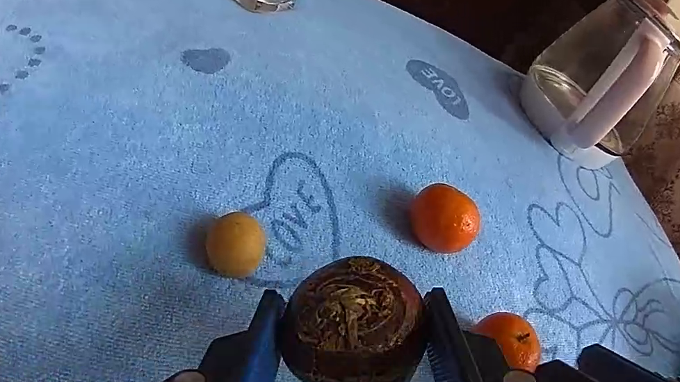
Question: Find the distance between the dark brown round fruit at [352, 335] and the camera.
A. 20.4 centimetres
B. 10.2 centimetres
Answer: B. 10.2 centimetres

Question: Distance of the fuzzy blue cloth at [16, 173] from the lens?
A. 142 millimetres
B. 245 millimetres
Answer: A. 142 millimetres

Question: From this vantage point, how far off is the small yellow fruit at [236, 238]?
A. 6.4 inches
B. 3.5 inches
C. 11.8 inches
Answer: A. 6.4 inches

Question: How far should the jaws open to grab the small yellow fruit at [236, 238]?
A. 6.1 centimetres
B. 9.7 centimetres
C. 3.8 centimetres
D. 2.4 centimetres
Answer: D. 2.4 centimetres

